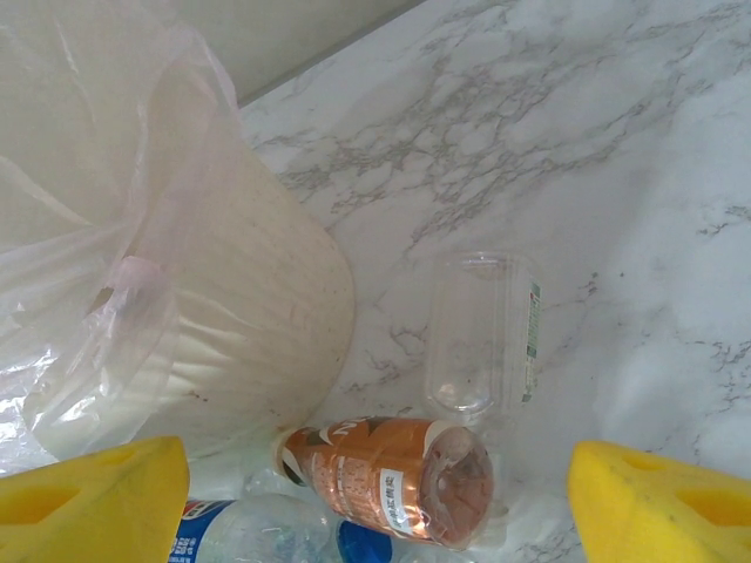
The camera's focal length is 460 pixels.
How far does the hand need to go straight ahead to be even with the copper-brown bottle seen at 393,482 in inches?
=> 3 inches
The gripper should point straight at the copper-brown bottle seen at 393,482. How far must it move in each in-plane direction in inches?
=> Right 0 inches, down 4 inches
